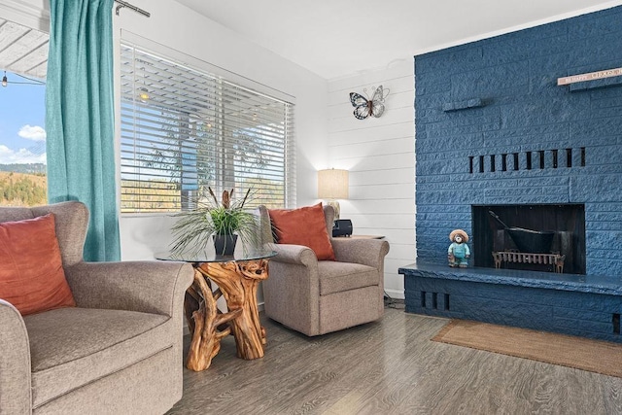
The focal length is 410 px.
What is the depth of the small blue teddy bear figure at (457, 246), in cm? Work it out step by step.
Edges: (459, 229), (459, 267)
Actual size ≈ 32.9 cm
Size in the image = 267 - 229 = 38 px
Depth = focal length × actual size / size in the image = 410 × 32.9 / 38 = 355.0 cm
